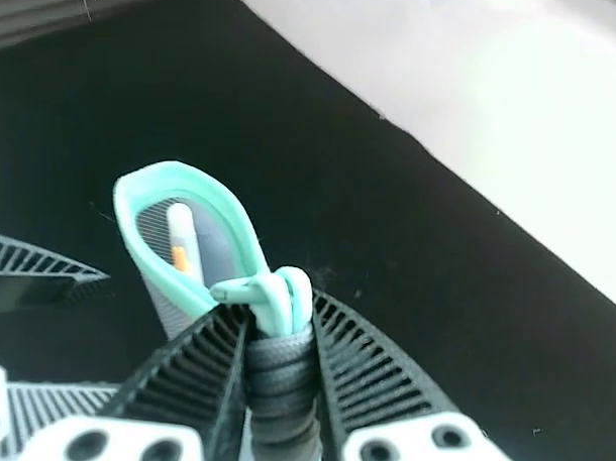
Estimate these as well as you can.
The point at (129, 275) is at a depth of 42 centimetres.
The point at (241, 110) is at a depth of 56 centimetres.
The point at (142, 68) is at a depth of 58 centimetres.
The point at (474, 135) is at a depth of 53 centimetres.
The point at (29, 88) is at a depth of 53 centimetres.
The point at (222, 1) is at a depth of 70 centimetres.
